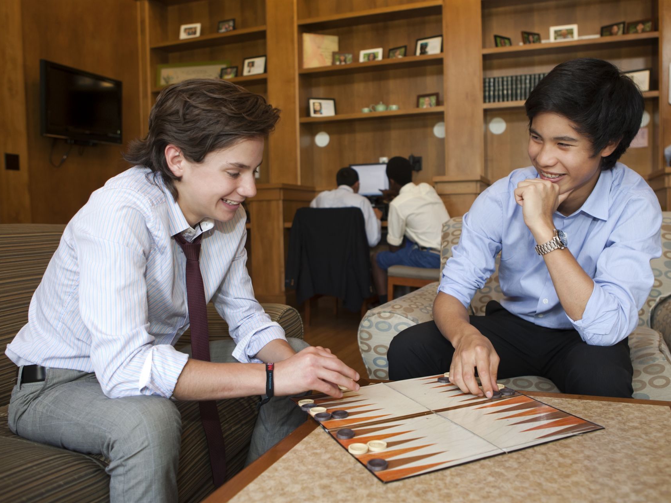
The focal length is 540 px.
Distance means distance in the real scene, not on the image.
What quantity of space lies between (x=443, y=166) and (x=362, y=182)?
72 centimetres

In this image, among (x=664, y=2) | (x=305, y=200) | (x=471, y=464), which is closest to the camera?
(x=471, y=464)

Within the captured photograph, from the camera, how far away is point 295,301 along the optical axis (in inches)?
180

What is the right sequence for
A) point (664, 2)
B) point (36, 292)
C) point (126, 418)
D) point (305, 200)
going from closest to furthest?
1. point (126, 418)
2. point (36, 292)
3. point (664, 2)
4. point (305, 200)

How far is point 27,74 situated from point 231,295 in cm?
384

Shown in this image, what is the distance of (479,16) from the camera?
4237 mm

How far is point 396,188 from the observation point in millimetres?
4366

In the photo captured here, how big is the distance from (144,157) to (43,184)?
149 inches

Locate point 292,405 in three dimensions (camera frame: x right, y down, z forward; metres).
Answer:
(-0.10, 0.35, 1.24)

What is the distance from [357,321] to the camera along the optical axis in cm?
405

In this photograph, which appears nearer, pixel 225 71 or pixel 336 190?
pixel 336 190

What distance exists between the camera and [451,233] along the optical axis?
1974 millimetres

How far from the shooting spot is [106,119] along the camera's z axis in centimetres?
472

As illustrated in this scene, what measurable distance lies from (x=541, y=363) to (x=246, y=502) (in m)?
0.99

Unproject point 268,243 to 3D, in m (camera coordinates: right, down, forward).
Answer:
(-0.54, -0.06, 4.39)

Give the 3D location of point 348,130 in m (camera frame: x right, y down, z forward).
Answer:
(0.12, -1.13, 5.11)

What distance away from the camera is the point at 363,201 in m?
4.00

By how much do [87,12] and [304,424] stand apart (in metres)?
5.02

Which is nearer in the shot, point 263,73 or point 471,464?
point 471,464

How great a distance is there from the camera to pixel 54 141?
14.6 ft

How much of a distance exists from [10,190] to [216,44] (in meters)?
2.46

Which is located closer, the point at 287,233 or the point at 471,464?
the point at 471,464

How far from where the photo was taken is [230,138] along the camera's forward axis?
1.09 meters
